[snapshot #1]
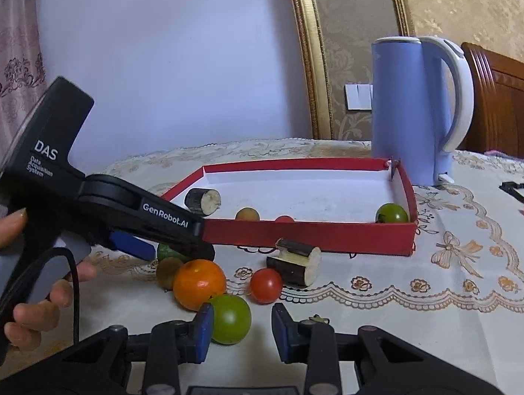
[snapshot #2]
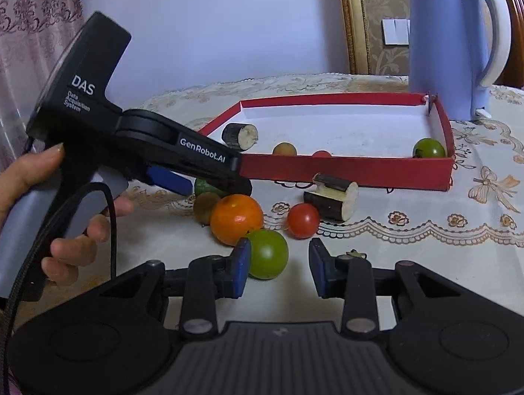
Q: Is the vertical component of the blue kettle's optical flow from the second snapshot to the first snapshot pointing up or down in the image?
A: Down
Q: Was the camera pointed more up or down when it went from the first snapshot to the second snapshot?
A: Down
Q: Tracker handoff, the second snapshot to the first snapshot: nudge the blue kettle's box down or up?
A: Down
